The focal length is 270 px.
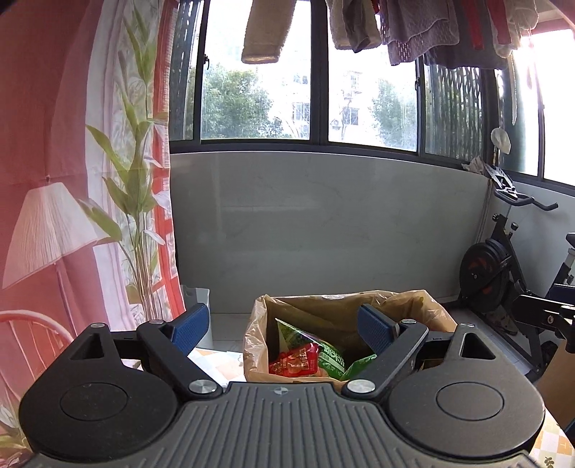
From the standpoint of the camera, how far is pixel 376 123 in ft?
5.069

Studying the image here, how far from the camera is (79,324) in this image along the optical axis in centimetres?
36.3

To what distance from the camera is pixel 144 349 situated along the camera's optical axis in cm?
8.4

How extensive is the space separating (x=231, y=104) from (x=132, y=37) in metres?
1.079

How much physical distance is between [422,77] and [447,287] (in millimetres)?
1575

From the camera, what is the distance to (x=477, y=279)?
1449mm

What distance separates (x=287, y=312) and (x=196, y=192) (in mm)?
1161

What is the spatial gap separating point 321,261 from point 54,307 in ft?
4.764

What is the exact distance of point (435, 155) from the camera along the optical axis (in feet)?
5.234

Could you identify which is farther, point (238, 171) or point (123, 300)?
point (238, 171)

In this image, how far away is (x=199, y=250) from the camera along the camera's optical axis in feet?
4.977

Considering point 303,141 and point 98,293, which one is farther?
point 303,141

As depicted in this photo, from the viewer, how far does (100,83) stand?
0.357m

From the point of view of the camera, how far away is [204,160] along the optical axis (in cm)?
137.9

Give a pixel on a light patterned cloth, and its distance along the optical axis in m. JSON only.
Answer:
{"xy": [219, 364], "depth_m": 0.567}

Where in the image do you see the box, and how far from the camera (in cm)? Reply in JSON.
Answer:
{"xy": [259, 360], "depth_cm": 28.3}

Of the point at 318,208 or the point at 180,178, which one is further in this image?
the point at 318,208

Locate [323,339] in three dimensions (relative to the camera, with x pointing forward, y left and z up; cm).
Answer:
(44.8, -7.4, -16.7)

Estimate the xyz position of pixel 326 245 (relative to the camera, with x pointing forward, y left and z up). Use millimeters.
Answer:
(1593, -263, -10)
